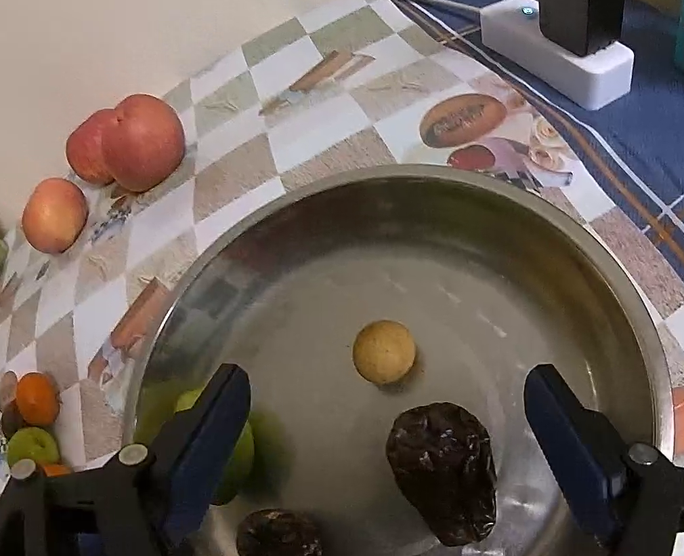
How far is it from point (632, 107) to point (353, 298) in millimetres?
202

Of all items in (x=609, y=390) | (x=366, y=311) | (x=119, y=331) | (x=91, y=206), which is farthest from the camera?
(x=91, y=206)

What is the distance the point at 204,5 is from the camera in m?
0.35

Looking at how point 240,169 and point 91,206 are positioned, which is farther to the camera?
point 91,206

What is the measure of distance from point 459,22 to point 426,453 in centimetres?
32.5

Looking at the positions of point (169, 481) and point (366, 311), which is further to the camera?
point (366, 311)

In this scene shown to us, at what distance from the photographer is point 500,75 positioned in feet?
0.79

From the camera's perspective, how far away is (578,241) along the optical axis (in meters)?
0.14

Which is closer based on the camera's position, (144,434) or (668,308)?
(668,308)

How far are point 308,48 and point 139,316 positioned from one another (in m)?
0.27

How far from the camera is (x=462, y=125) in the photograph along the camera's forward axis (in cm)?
21.7

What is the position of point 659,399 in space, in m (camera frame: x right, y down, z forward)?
(0.102, 0.042, 0.103)

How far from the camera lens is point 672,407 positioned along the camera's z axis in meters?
0.10

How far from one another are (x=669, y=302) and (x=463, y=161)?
0.417 feet

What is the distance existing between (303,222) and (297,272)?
26 mm

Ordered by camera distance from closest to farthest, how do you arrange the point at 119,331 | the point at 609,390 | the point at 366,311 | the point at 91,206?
the point at 609,390 < the point at 366,311 < the point at 119,331 < the point at 91,206

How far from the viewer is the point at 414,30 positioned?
0.30 meters

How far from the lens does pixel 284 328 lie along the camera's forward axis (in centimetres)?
20.8

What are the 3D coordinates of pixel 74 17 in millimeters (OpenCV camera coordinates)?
(-294, -266, 307)

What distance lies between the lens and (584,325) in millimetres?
142

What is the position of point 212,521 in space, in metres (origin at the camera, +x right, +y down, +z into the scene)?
(-0.064, 0.116, 0.168)

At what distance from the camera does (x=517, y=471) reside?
13.9cm

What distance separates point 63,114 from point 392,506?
50.6 centimetres
